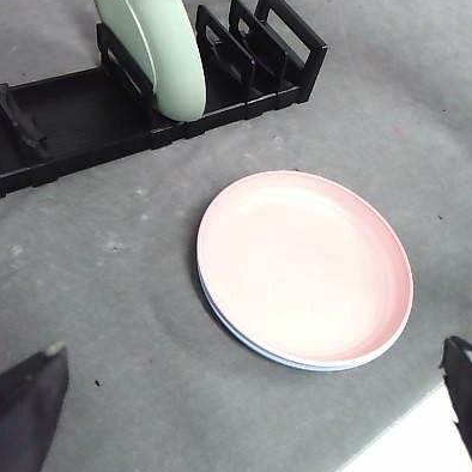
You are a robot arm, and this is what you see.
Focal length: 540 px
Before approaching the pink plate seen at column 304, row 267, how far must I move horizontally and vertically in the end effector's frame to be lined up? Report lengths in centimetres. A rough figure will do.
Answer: It's 4 centimetres to the right and 15 centimetres down.
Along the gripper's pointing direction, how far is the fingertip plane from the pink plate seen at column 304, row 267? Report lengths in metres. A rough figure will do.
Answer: 0.36 metres ahead.
